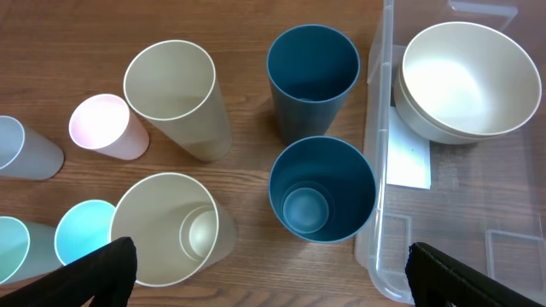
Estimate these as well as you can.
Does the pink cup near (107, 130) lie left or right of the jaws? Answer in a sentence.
Aligning the TCP with the pink cup near (107, 130) requires a shift to the left.
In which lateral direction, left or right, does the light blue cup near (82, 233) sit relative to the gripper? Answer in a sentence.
Relative to my fingers, the light blue cup near (82, 233) is on my left.
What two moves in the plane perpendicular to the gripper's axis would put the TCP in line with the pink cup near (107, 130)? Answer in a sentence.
The alignment correction needed for the pink cup near (107, 130) in the tool frame is 223 mm left and 61 mm down.
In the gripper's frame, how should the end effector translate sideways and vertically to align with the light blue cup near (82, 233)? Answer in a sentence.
The sideways and vertical offset from the gripper's axis to the light blue cup near (82, 233) is 235 mm left and 163 mm down.
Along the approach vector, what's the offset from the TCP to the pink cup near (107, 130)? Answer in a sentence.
The pink cup near (107, 130) lies ahead of the gripper tips, along the gripper axis, by 271 mm.
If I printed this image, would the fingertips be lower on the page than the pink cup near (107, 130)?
Yes.
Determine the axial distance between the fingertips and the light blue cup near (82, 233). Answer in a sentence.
For the fingertips to be even with the light blue cup near (82, 233), the arm must advance 188 mm.
